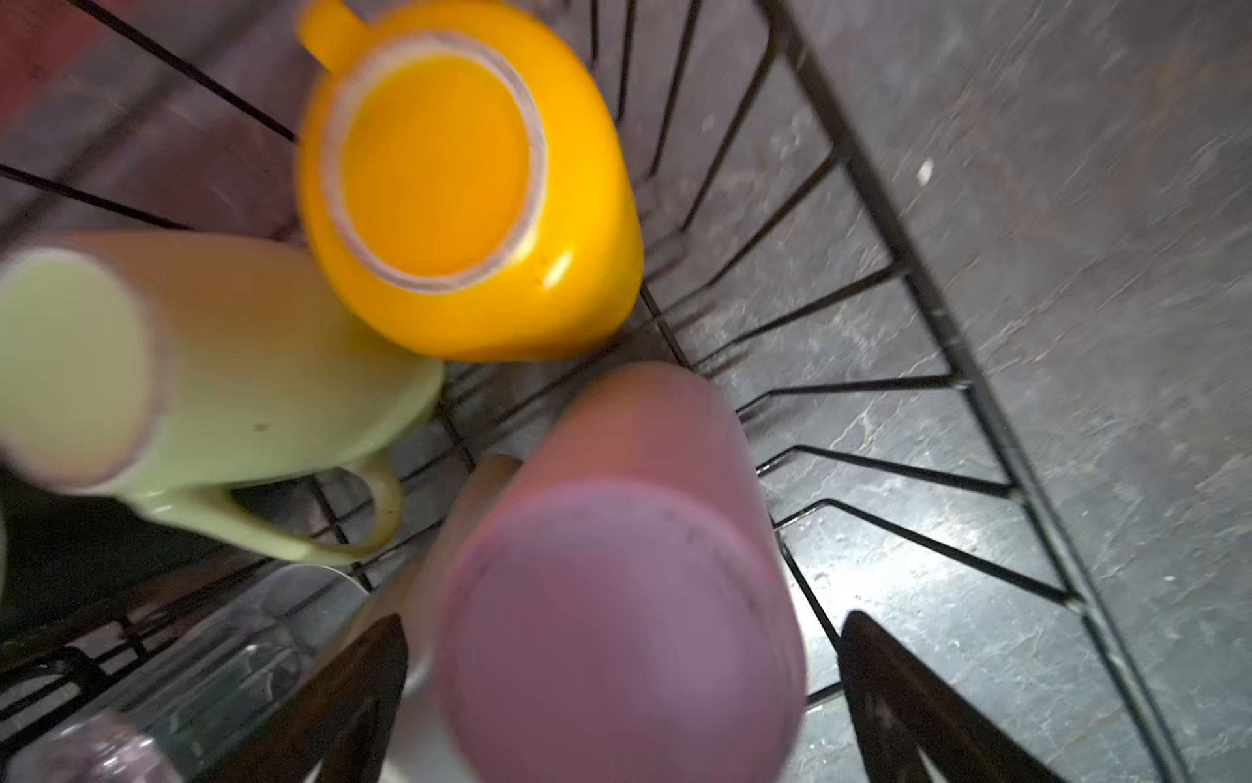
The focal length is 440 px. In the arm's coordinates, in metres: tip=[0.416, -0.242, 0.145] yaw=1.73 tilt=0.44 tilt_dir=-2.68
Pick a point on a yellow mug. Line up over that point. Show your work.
Yellow mug: at (467, 184)
Spot straight below the gripper: (622, 636)
Error right in the picture ≈ -0.034 m
Error up in the picture ≈ 0.093 m
Picture right, in the arm's axes = (cos(yaw), sin(yaw)) = (cos(1.73), sin(1.73)) = (-0.159, 0.987)
Picture up, in the arm's axes = (-sin(yaw), cos(yaw)) = (-0.987, -0.159)
Move = error right * picture right + error up * picture up = -0.034 * (-0.159, 0.987) + 0.093 * (-0.987, -0.159) = (-0.086, -0.048) m
Target = tip + move = (0.416, -0.242) + (-0.086, -0.048) = (0.330, -0.290) m
Distance to move = sqrt((-0.086)^2 + (-0.048)^2) = 0.098 m
Lined up before the move (within 0.02 m)? 0.098 >= 0.02, so no
